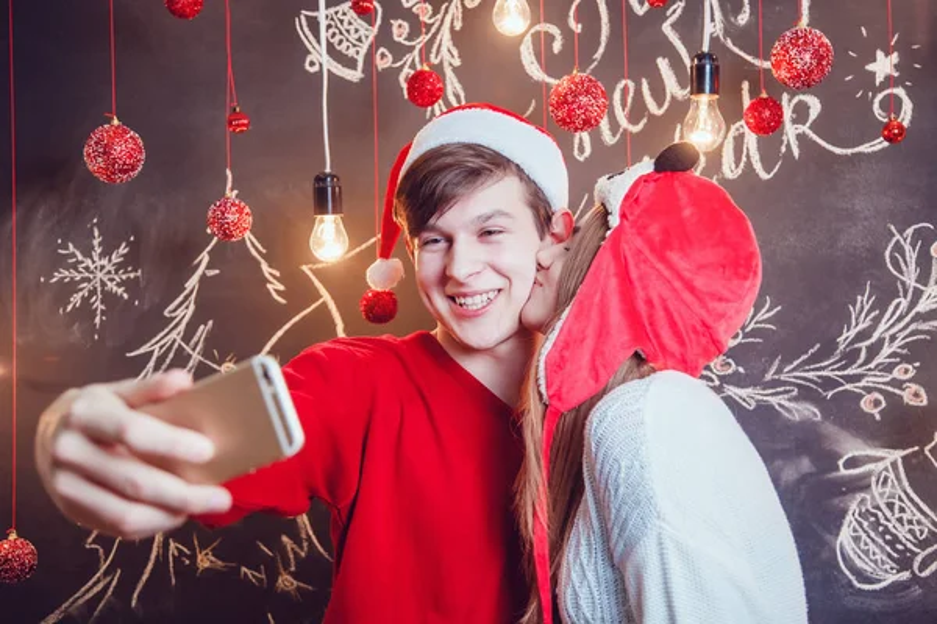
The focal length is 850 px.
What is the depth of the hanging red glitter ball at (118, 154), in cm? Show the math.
Opposite edges: (89, 134), (139, 173)
Actual size ≈ 10.8 cm
Size in the image = √((139 − 89)² + (173 − 134)²) = 63 px
Distance from the camera = focal length × actual size / size in the image = 850 × 10.8 / 63 = 145.7 cm
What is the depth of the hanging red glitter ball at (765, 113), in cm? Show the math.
Opposite edges: (763, 95), (763, 136)
Actual size ≈ 7.7 cm
Size in the image = 136 − 95 = 41 px
Distance from the camera = focal length × actual size / size in the image = 850 × 7.7 / 41 = 159.6 cm
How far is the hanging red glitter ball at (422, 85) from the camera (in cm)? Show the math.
Opposite edges: (425, 67), (425, 108)
Actual size ≈ 7.5 cm
Size in the image = 108 − 67 = 41 px
Distance from the camera = focal length × actual size / size in the image = 850 × 7.5 / 41 = 155.5 cm
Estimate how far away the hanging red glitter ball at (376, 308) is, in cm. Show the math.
Opposite edges: (359, 306), (398, 306)
Actual size ≈ 7.1 cm
Size in the image = 398 − 359 = 39 px
Distance from the camera = focal length × actual size / size in the image = 850 × 7.1 / 39 = 154.7 cm
